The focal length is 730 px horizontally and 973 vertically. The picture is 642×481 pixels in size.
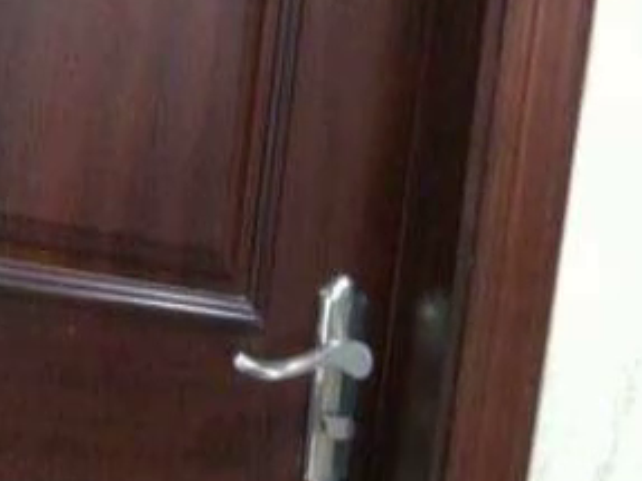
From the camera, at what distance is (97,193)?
1.869 feet

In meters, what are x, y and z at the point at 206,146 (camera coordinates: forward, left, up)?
(0.599, 0.095, 0.058)

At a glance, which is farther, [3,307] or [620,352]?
[620,352]

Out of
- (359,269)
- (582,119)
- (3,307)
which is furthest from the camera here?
(359,269)

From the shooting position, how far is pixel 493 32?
0.573 metres

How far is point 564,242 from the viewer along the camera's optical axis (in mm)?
601

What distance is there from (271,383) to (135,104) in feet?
0.692

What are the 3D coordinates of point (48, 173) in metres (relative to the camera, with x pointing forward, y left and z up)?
(0.556, 0.217, 0.041)

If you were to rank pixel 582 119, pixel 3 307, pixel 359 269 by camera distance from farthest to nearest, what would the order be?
pixel 359 269 > pixel 582 119 > pixel 3 307

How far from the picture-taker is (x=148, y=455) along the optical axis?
1.936ft

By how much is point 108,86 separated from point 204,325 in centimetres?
16.7

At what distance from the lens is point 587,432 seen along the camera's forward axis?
61.6 centimetres

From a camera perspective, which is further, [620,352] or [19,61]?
[620,352]

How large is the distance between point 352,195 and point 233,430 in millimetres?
184

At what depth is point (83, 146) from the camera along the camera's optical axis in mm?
565

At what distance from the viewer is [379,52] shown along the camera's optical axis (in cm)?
64.2

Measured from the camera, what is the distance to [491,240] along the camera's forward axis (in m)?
0.562

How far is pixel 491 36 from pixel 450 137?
6.4 cm

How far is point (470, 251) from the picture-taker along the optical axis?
22.30 inches

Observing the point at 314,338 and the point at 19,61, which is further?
the point at 314,338

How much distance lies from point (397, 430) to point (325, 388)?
0.216 feet

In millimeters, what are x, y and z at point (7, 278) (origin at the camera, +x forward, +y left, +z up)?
(545, 248, -22)

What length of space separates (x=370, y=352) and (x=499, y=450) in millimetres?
131
